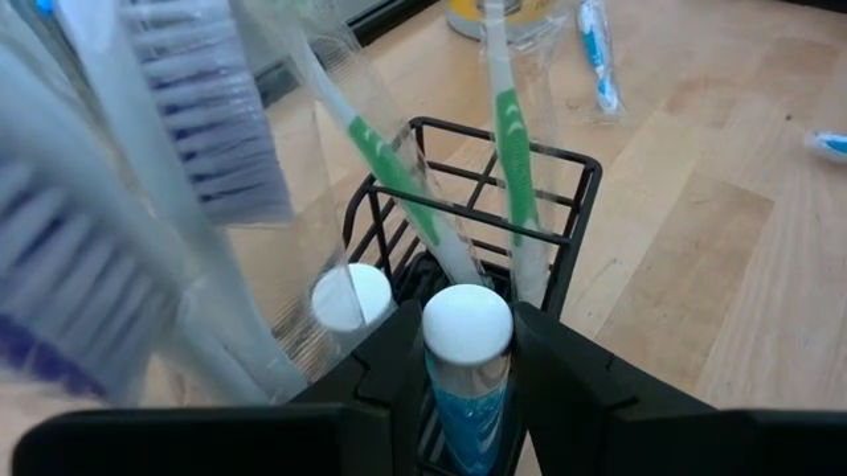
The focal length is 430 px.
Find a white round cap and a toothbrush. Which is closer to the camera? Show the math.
White round cap: pixel (466, 312), depth ≈ 10.3 cm
Toothbrush: pixel (510, 126), depth ≈ 13.9 cm
Compare the depths: 10.3 < 13.9
Answer: white round cap
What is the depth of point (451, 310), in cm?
10.4
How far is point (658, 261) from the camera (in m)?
0.240
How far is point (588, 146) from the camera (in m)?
0.298
